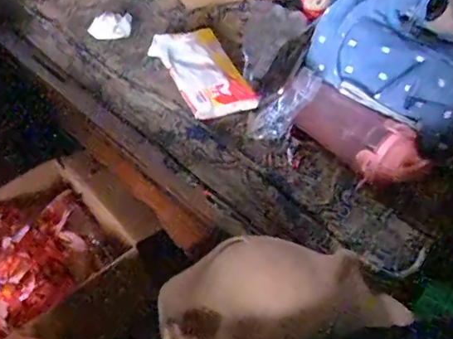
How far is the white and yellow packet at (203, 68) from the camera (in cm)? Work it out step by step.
Edges: (167, 33), (225, 116)
True size ≈ 15.1 cm
Apparent size = √((225 − 167)² + (116 − 33)²) = 101 px
Focal length ≈ 500 px
Distance from the camera = focal length × true size / apparent size = 500 × 15.1 / 101 = 74.8 cm
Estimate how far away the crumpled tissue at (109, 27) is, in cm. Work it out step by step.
Edges: (88, 27), (131, 29)
True size ≈ 7.2 cm
Apparent size = √((131 − 88)² + (29 − 27)²) = 43 px
Distance from the camera = focal length × true size / apparent size = 500 × 7.2 / 43 = 83.7 cm
